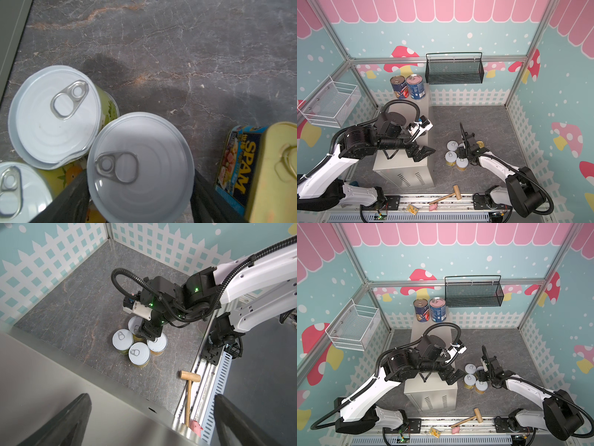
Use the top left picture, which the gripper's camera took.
### Measure how far the short cans seen at <141, 154> sits above or below the gripper's centerline in the wrist view. (in cm) Use a full sentence.
In the eye-in-hand camera, the up/down gap between the gripper's aim and the short cans seen at <141, 154> is 2.7 centimeters up.

### Compute the lateral displacement of the short cans seen at <141, 154> from the center of the fingertips. (in cm) Use a full sentence.
The left-right offset of the short cans seen at <141, 154> with respect to the end effector is 0.2 centimeters to the right.

